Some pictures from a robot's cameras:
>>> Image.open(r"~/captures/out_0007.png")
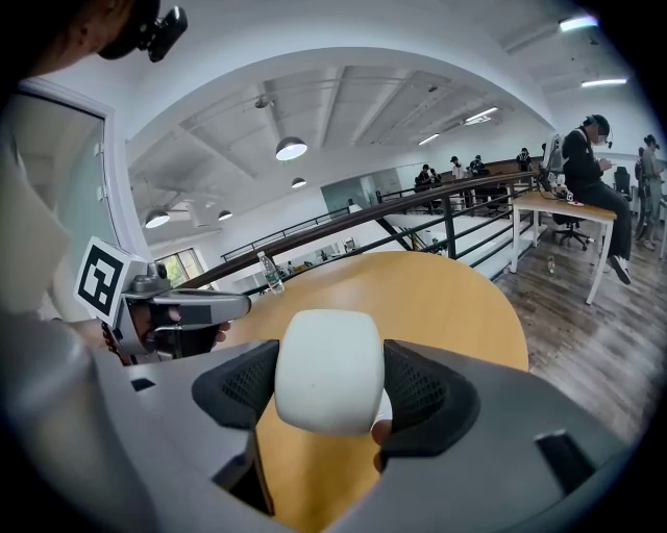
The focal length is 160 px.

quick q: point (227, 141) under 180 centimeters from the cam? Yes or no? No.
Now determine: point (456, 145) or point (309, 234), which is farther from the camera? Point (456, 145).
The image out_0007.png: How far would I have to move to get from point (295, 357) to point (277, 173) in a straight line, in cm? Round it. 677 centimeters.
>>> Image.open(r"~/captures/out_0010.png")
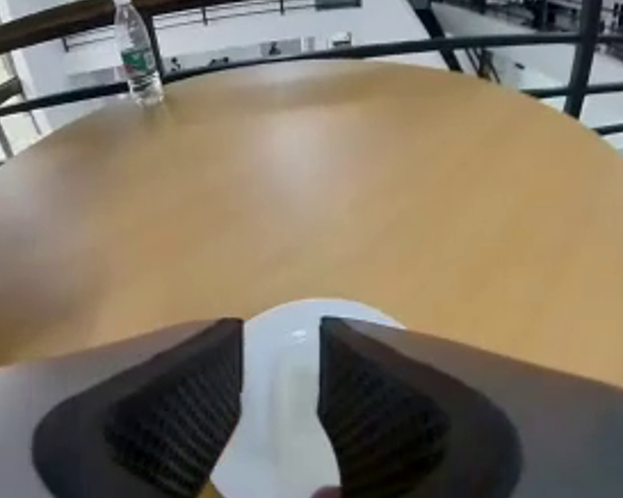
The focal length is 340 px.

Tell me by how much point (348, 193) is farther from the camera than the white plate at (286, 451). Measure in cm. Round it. 17 centimeters.
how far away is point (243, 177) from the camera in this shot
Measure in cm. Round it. 41 centimeters.
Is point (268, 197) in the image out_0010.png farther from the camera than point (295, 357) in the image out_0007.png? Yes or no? Yes.
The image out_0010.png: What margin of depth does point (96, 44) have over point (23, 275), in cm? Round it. 446 centimeters.
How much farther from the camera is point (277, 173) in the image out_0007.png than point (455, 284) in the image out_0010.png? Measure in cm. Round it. 518 centimeters.
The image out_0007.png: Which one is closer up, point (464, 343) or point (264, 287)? Point (464, 343).
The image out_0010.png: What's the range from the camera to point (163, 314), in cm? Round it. 28 centimeters.
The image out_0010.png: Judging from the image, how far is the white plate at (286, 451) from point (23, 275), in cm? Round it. 31 centimeters.
